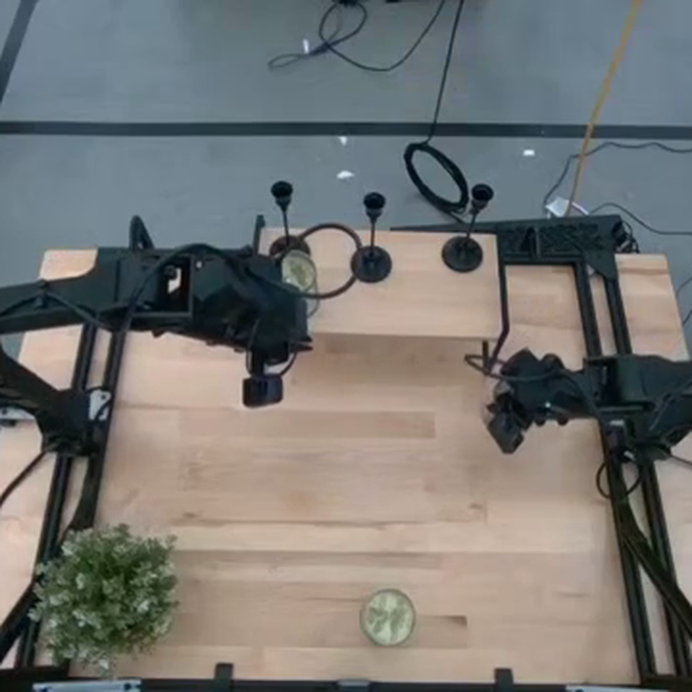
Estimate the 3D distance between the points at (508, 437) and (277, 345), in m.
0.358
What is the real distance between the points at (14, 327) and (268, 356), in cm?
27.1
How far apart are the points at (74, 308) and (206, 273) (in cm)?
13.7
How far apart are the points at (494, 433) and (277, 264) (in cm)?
38.5
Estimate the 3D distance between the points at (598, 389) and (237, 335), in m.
0.459
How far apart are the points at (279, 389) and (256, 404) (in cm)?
3.3
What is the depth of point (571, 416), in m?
0.837
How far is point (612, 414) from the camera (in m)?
0.769
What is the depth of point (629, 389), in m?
0.761
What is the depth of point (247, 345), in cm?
71.3
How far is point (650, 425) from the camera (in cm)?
89.1
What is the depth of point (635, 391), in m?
0.758
